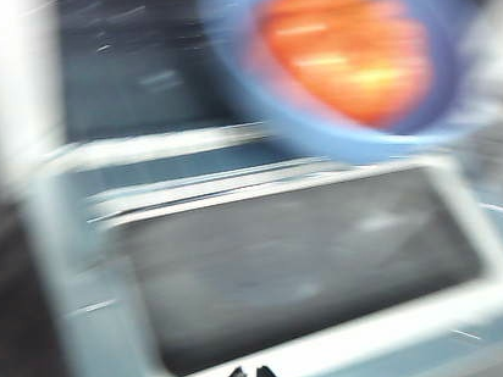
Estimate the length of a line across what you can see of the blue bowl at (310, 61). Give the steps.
Physical span ≈ 14.9 cm
Edge pixels: (217, 61), (474, 61)
Span in the image = 474 - 217 = 257 px
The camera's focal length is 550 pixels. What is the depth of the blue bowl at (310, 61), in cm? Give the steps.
Distance from the camera = focal length × physical span / span in the image = 550 × 14.9 / 257 = 31.9 cm
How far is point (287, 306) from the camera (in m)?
0.339
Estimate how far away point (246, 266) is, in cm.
34.4
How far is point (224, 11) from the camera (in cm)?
29.2
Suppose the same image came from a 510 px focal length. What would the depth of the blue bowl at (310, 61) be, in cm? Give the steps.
Distance from the camera = focal length × physical span / span in the image = 510 × 14.9 / 257 = 29.6 cm
